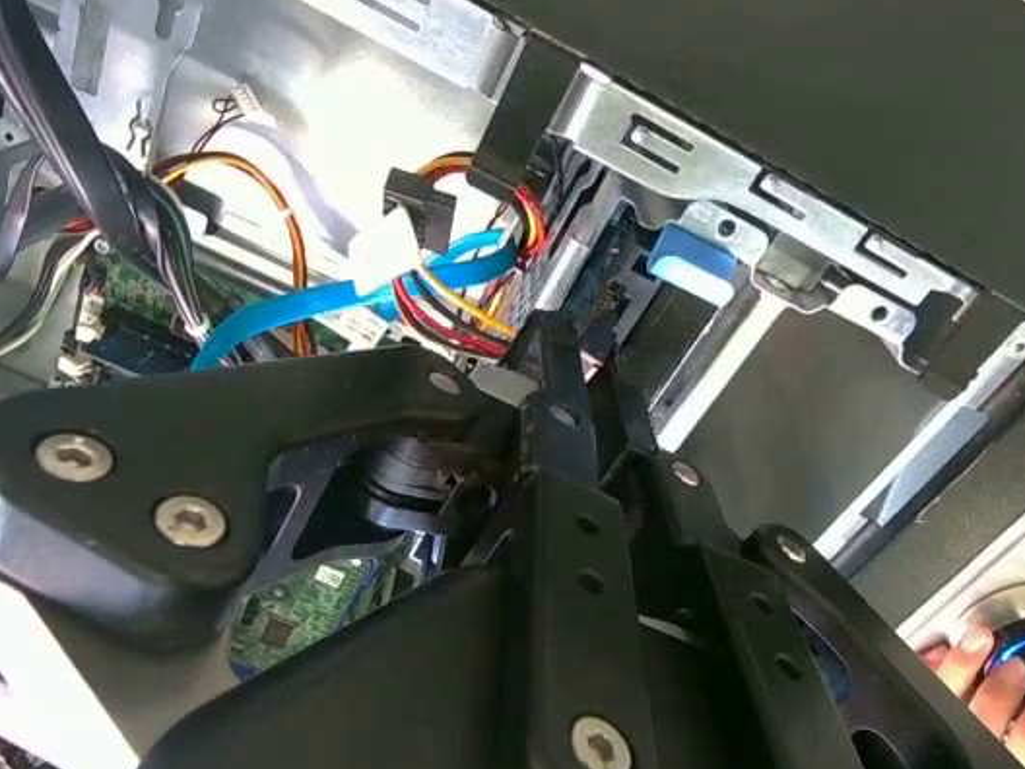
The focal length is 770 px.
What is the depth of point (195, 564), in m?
0.066
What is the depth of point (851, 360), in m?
0.217
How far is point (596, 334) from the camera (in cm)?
15.9
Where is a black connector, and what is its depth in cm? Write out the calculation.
Pixel: (406, 191)
Opposite edges: (384, 187), (451, 230)
Size in pixels = sqrt((451 - 384)^2 + (230 - 187)^2) = 80 px
Physical size ≈ 1.6 cm
Distance = focal length * physical size / size in pixels = 770 * 1.6 / 80 = 15.4 cm
